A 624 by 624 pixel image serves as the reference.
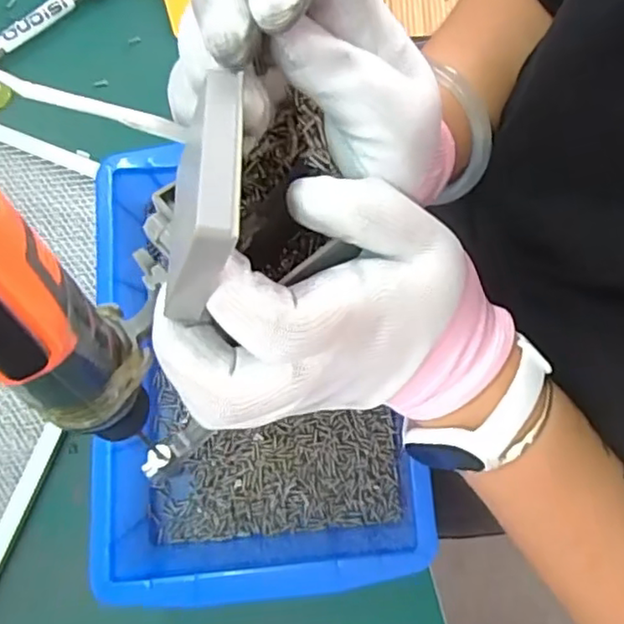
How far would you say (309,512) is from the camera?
1.359 ft

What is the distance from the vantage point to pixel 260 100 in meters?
0.205

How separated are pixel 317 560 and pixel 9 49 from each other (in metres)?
0.403

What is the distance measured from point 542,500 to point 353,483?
0.505ft

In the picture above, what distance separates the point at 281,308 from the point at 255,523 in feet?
0.843

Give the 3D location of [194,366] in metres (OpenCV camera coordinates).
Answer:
(-0.037, 0.016, 0.207)

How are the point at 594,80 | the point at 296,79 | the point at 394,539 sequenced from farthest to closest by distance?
the point at 394,539 → the point at 594,80 → the point at 296,79

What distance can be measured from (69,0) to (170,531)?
1.232 ft

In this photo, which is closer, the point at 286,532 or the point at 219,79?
the point at 219,79

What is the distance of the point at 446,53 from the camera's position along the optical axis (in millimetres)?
316

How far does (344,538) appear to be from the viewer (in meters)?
0.408

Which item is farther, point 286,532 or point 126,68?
point 126,68

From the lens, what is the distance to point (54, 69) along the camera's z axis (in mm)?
454

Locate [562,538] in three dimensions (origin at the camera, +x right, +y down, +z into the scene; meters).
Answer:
(0.112, 0.100, 0.289)

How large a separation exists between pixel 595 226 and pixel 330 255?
11.7cm

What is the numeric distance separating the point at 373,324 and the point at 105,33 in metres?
0.362

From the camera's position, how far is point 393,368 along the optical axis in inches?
9.70

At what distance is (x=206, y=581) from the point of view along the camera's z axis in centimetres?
35.3

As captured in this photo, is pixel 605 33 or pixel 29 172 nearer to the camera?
pixel 605 33

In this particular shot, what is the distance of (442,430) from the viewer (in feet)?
0.919

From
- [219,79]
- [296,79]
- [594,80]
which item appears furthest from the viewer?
[594,80]

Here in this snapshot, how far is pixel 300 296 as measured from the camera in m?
0.201

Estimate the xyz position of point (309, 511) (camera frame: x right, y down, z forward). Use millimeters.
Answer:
(0, 123, 414)
